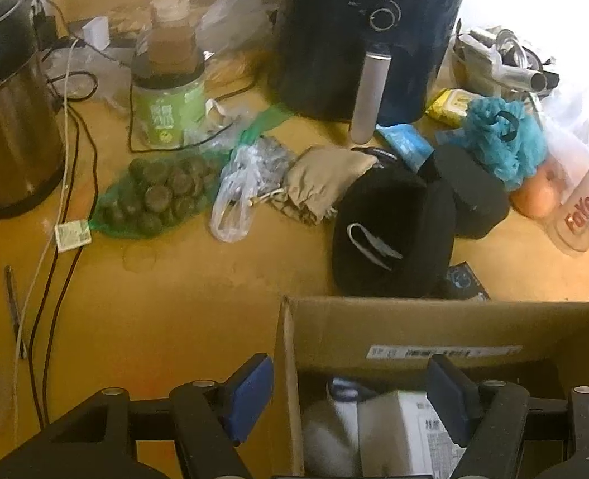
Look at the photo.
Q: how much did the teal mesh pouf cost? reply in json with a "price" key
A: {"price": "can't tell from the photo"}
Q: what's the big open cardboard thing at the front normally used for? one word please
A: storage
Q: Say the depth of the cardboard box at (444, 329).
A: 265 millimetres
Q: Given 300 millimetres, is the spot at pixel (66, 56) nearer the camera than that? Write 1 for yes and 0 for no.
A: 0
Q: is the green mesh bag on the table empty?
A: no, it's full of round brown things
